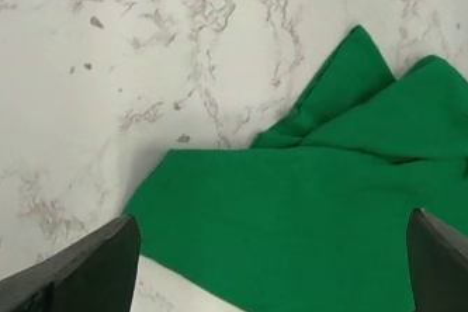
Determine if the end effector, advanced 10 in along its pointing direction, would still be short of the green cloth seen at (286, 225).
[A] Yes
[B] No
B
